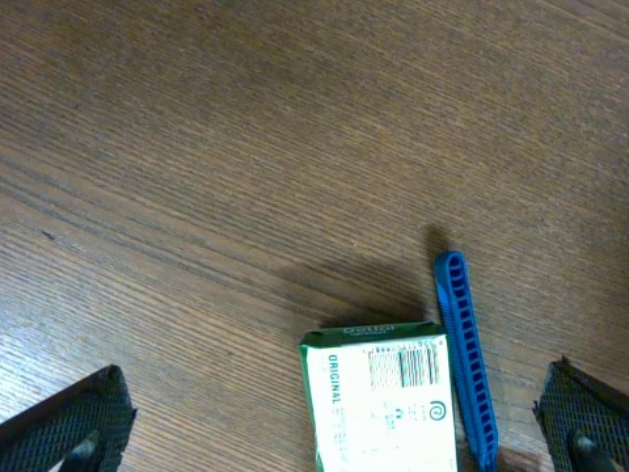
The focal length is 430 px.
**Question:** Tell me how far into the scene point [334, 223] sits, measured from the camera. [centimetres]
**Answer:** roughly 18.1 cm

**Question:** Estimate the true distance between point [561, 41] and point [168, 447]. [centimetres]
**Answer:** roughly 24.3 cm

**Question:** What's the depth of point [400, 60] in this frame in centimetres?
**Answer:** roughly 17.9 cm

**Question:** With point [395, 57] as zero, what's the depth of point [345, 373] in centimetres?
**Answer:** roughly -2.5 cm

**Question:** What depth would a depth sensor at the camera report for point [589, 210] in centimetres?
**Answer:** roughly 17.5 cm

